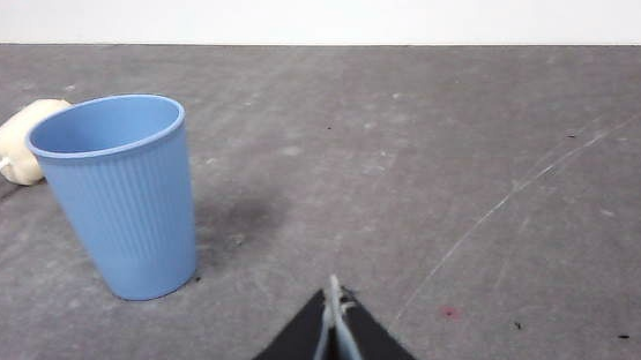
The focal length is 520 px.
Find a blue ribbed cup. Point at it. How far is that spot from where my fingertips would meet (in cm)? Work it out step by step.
Where the fingertips would meet: at (333, 301), depth ≈ 13.4 cm
Blue ribbed cup: at (112, 156), depth ≈ 25.4 cm
Forward = object depth - fingertip depth = 25.4 - 13.4 = 12.0 cm
Right of the fingertips ≈ -10.8 cm
Down from the fingertips ≈ -4.8 cm
Straight-line distance = sqrt(forward^2 + right^2 + down^2) = sqrt(12.0^2 + (-10.8)^2 + (-4.8)^2) = 16.8 cm
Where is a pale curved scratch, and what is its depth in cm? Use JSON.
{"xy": [603, 134], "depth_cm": 46.2}
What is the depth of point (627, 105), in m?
0.51
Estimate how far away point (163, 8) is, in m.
0.76
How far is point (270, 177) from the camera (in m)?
0.44
